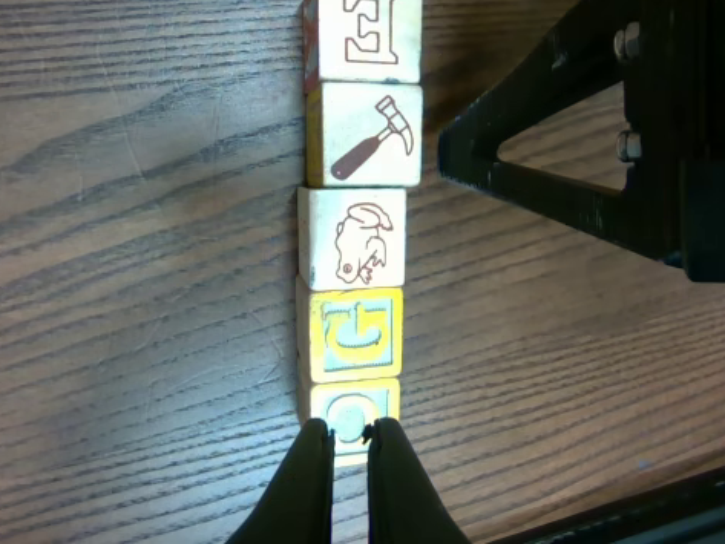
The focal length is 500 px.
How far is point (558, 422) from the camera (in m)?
0.213
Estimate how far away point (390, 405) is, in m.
0.159
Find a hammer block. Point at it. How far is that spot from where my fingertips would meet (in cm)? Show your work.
Where the fingertips would meet: pixel (341, 445), depth ≈ 9.5 cm
Hammer block: pixel (364, 115), depth ≈ 14.0 cm
Ahead = object depth - fingertip depth = 14.0 - 9.5 = 4.5 cm
Right of the fingertips ≈ 0.6 cm
Down from the fingertips ≈ -7.7 cm
Total distance = √(ahead² + right² + down²) = √(4.5² + 0.6² + (-7.7)²) = 8.9 cm
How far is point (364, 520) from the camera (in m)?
0.200
